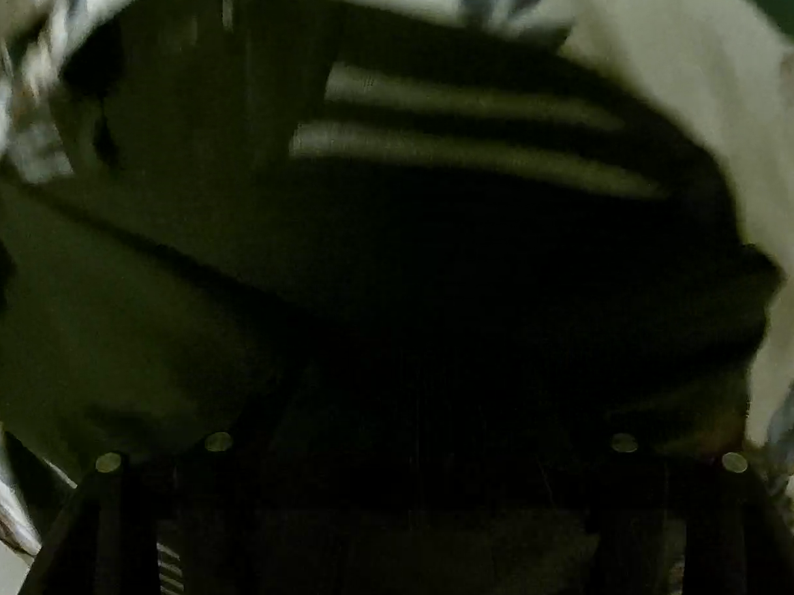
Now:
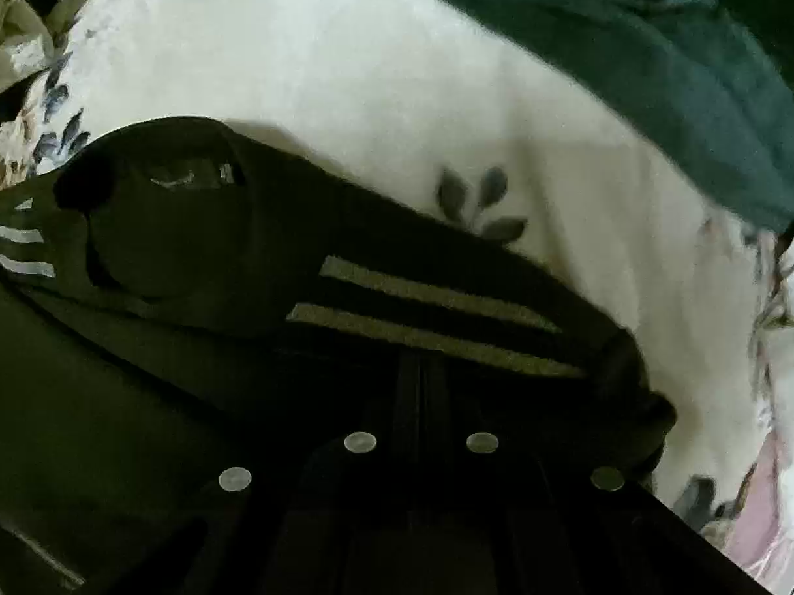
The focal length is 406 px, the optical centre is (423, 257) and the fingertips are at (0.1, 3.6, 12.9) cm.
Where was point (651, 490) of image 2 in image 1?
[748, 398]
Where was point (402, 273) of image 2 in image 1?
[419, 74]
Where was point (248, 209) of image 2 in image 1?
[242, 44]
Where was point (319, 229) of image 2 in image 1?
[320, 42]
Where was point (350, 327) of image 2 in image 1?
[359, 148]
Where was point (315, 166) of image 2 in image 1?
out of view
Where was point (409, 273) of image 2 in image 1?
[427, 75]
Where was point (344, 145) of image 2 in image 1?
out of view
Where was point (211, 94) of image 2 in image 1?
out of view
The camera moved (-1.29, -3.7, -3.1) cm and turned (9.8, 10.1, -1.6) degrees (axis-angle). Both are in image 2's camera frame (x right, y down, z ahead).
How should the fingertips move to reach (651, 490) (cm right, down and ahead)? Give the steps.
In image 1: (748, 398)
Lens distortion: too large to triangulate
Depth by eye ≈ 13.5 cm
Right of the camera ≈ 10.0 cm
Down from the camera ≈ 10.2 cm
From the fingertips = (right, down, depth) - fingertips = (10.0, 10.2, 13.5) - (0.1, 3.6, 12.9) = (9.9, 6.6, 0.6) cm
Would the fingertips close on that exact spot? no
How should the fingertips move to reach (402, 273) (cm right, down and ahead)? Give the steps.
In image 1: (419, 74)
Lens distortion: small
With the camera's turn undone = (419, 74) rotated by (-9.8, -10.1, 1.6) degrees = (353, 149)
Disparity in y = 149 - 273 = -124 px
Pixels from centre = 149 - 257 = -108 px
Depth = (focal length × move down - pixels from centre × move ahead) / disparity = (406 × (-3.7) - (-108) × (-3.1)) / (-124) = (-1502.2 - 334.8) / (-124) = -1837 / (-124) = 14.8 cm
Right of the camera = (x - centre x) × depth / focal length = (402 - 423) × 14.8 / 406 = -0.8 cm
Down from the camera = (y - centre y) × depth / focal length = (273 - 257) × 14.8 / 406 = 0.6 cm
From the fingertips = (right, down, depth) - fingertips = (-0.8, 0.6, 14.8) - (0.1, 3.6, 12.9) = (-0.9, -3.0, 1.9) cm
Would the fingertips close on that exact spot? no
